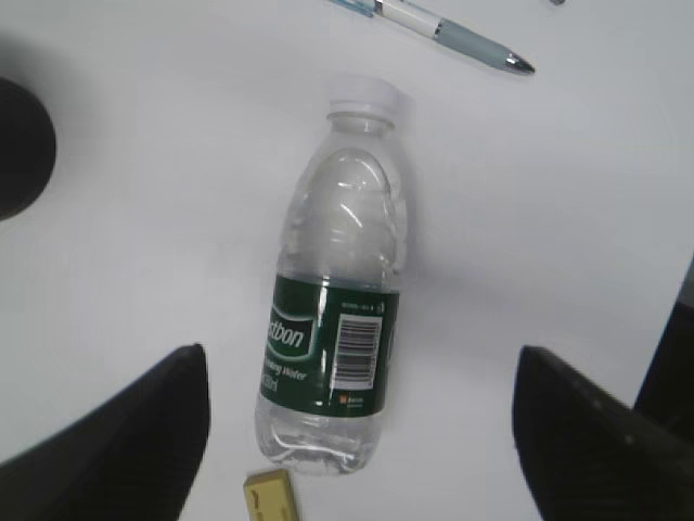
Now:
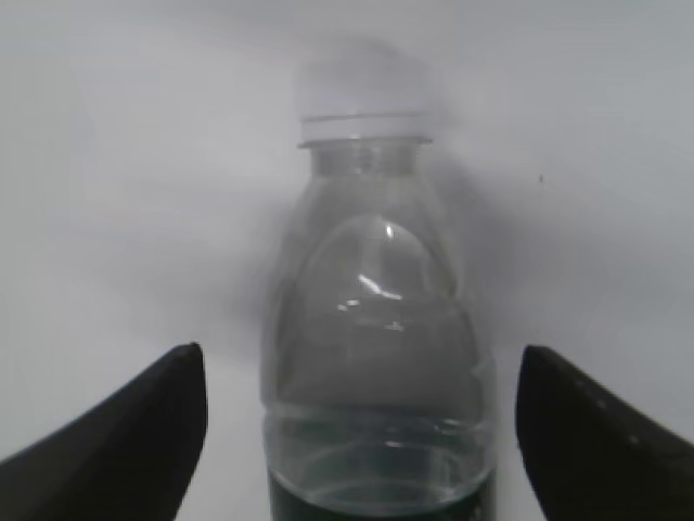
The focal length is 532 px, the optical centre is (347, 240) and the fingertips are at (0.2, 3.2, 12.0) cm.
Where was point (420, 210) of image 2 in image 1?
[381, 154]
